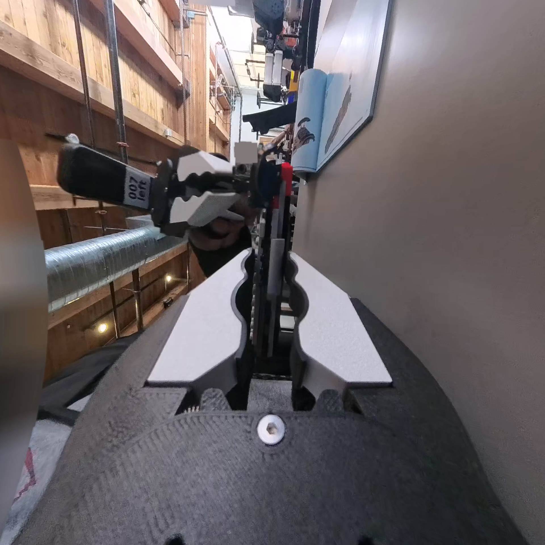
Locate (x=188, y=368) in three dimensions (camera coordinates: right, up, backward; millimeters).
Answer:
(-24, -28, -67)

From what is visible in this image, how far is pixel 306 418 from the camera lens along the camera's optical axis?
0.173 feet

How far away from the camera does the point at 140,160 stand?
13.398 ft

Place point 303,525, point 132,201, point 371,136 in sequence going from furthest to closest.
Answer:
point 132,201 > point 371,136 > point 303,525

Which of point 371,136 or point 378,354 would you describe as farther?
point 371,136

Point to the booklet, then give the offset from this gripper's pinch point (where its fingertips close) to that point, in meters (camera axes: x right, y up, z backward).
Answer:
(339, 118), offset (0.071, 0.145, -0.084)

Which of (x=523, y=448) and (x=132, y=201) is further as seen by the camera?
(x=132, y=201)

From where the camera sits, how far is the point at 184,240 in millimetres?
4168

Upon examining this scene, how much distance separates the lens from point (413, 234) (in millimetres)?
99

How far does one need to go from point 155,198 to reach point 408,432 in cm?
29.6

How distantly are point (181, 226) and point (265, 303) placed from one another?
0.129 meters

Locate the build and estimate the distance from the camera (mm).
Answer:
[274,265], 130 mm

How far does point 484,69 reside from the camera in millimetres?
71

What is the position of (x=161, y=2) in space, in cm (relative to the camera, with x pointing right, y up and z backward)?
(-199.4, 482.3, -409.1)

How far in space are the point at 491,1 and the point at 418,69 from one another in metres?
0.037

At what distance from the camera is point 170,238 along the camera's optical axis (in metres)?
3.626

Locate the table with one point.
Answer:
[442, 236]

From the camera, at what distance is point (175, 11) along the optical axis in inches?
169.64

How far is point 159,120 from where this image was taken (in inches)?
184.50

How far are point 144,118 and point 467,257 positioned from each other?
4927mm
